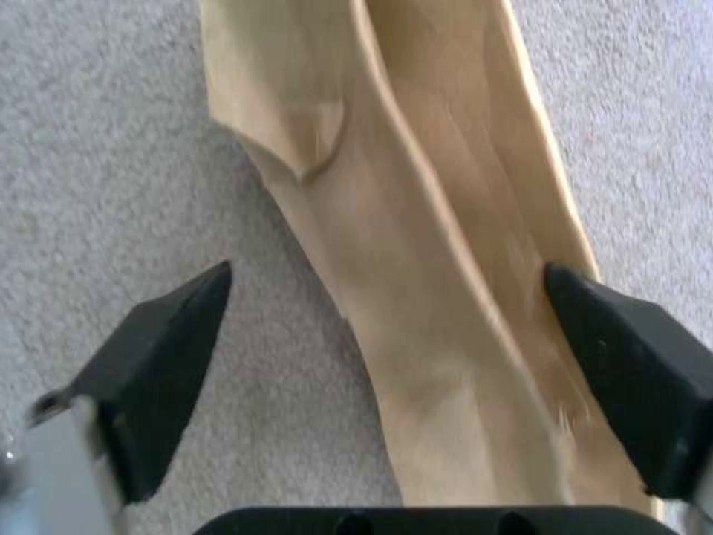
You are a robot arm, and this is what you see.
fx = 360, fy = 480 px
The spot at (676, 442) appears at a camera distance of 0.075 meters.
In this image, the depth of the spot at (692, 461) is roughly 0.073 meters.
The distance between the lens and the spot at (656, 435) is 0.079 meters.
distance from the spot at (692, 461) to the spot at (656, 435) is roughly 0.007 meters
